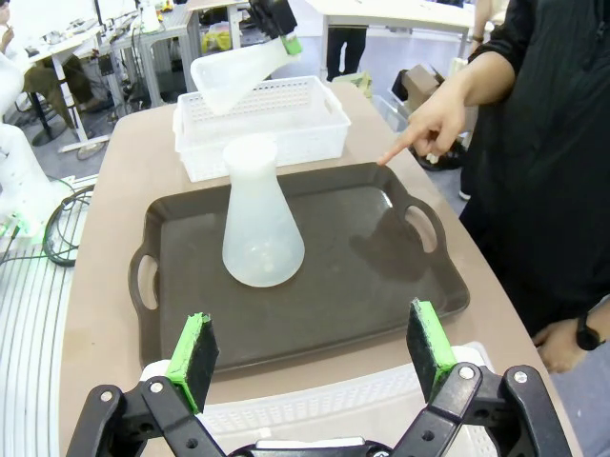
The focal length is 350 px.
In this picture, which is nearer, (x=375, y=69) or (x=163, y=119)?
(x=163, y=119)

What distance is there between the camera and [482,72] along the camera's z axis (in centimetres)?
42.1

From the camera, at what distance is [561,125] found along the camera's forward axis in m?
0.331

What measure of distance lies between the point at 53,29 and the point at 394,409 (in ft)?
9.123

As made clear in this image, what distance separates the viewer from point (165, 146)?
25.13 inches

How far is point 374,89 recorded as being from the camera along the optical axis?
262.1cm

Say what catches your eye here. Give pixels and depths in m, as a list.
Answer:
- tray (373,276): 0.433 m

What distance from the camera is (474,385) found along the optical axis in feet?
0.290

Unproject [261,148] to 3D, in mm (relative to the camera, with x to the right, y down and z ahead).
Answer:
(-42, -84, 316)

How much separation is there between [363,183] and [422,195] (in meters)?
0.099

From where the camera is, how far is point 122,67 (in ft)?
7.465

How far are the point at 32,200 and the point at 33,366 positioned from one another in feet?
1.290

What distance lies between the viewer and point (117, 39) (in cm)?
181.4

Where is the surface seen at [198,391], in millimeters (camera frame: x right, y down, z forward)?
(-39, 57, 113)

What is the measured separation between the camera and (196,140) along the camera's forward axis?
63.9 centimetres

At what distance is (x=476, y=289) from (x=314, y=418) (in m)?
0.266

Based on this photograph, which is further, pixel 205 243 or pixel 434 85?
pixel 434 85
